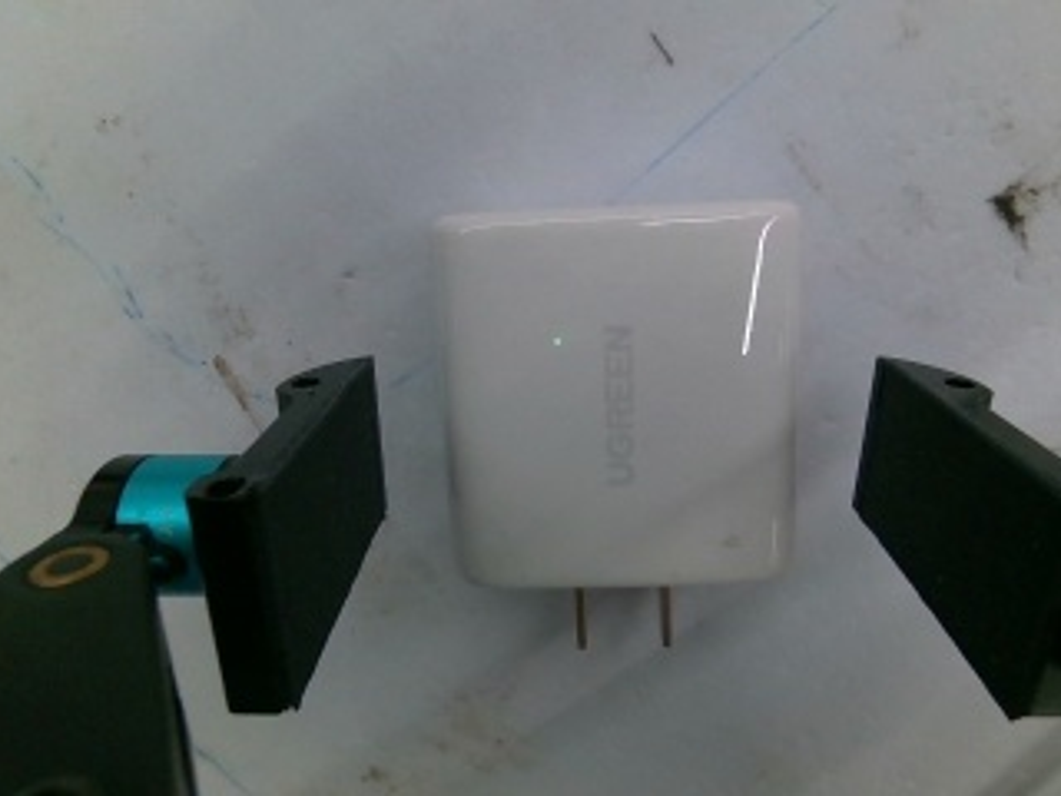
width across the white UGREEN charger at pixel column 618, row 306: 4.3 centimeters.
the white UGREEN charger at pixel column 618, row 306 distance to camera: 8.7 centimeters.
